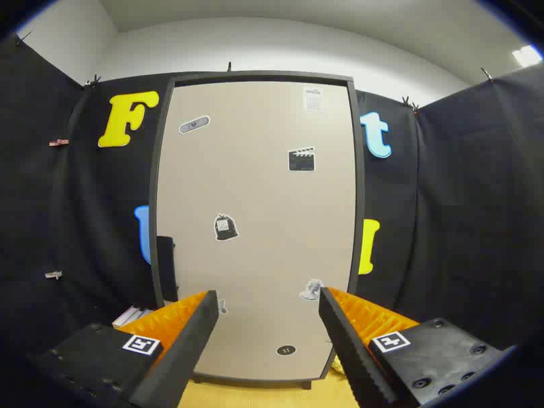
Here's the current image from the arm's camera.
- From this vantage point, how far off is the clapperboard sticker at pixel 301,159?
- 36.3 centimeters
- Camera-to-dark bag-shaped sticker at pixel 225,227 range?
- 36.5 centimeters
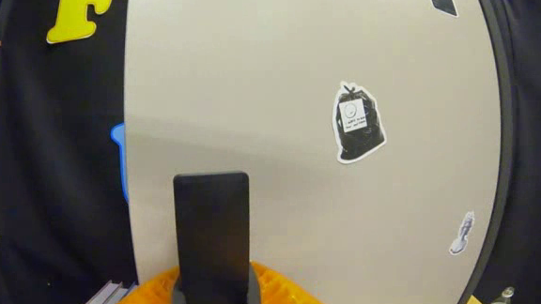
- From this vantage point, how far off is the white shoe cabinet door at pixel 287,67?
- 17.1 centimeters
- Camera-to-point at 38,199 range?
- 69.2 centimeters
